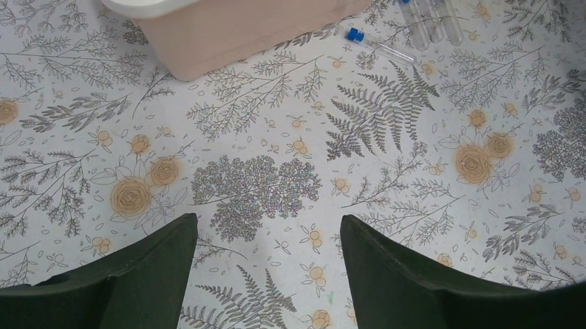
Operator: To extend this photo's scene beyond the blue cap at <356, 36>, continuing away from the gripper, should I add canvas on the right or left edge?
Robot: right
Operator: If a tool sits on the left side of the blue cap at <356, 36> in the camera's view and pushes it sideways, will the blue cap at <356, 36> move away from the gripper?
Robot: yes
